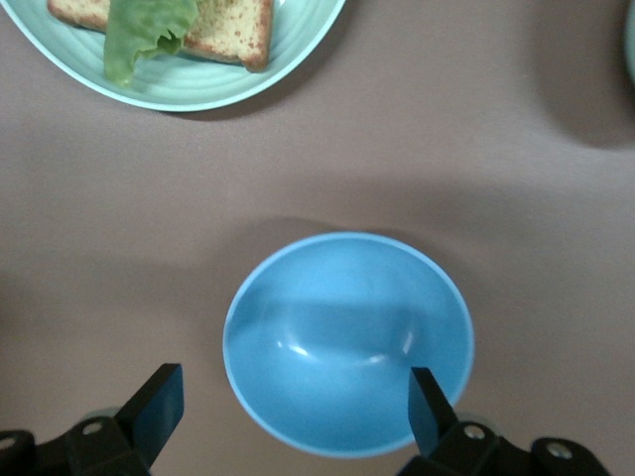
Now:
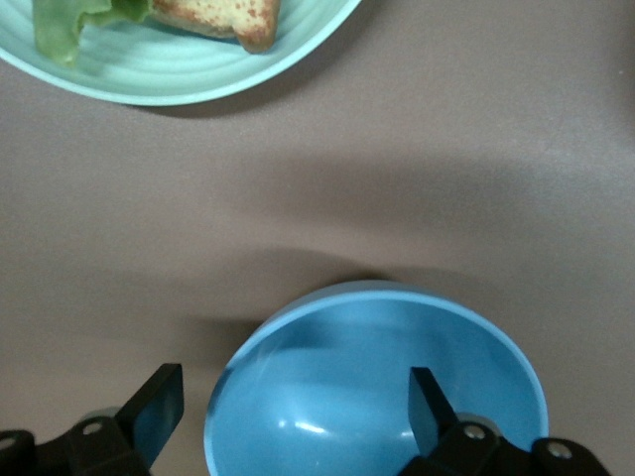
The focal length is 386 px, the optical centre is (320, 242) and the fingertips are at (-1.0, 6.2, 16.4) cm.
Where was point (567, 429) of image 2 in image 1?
[491, 363]
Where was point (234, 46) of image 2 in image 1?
[239, 67]
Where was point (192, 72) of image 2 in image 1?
[210, 87]
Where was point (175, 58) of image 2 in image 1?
[197, 77]
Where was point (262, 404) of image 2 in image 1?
[263, 334]
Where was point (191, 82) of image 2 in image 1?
[209, 94]
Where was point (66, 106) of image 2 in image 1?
[120, 115]
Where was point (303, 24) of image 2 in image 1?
[288, 50]
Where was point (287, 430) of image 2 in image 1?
[283, 352]
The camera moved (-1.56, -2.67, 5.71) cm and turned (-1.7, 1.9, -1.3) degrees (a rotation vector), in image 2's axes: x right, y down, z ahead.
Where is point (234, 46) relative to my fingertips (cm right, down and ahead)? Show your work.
Same point in image 1: (239, 67)
Lens distortion: small
With the camera's turn undone = (239, 67) rotated by (1.7, -1.9, 1.3) degrees = (229, 50)
Disparity in x = 229 − 234 = -5 px, too small to triangulate
Depth by eye ≈ 15.6 cm
Right of the camera = (x − centre x) × depth / focal length = (234 − 320) × 15.6 / 386 = -3.5 cm
Down from the camera = (y − centre y) × depth / focal length = (46 − 242) × 15.6 / 386 = -7.9 cm
Offset = (right, down, depth) − fingertips = (-3.5, -7.9, 15.6) − (-1.0, 6.2, 16.4) = (-2.5, -14.1, -0.8) cm
Would closing now pinch that exact spot? no
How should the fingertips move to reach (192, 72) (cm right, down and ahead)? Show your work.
Same point in image 1: (210, 87)
Lens distortion: small
With the camera's turn undone = (210, 87) rotated by (1.7, -1.9, 1.3) degrees = (198, 69)
Disparity in x = 198 − 192 = 6 px, too small to triangulate
Depth by eye ≈ 15.7 cm
Right of the camera = (x − centre x) × depth / focal length = (192 − 320) × 15.7 / 386 = -5.2 cm
Down from the camera = (y − centre y) × depth / focal length = (72 − 242) × 15.7 / 386 = -6.9 cm
Offset = (right, down, depth) − fingertips = (-5.2, -6.9, 15.7) − (-1.0, 6.2, 16.4) = (-4.2, -13.1, -0.7) cm
Would closing now pinch that exact spot? no
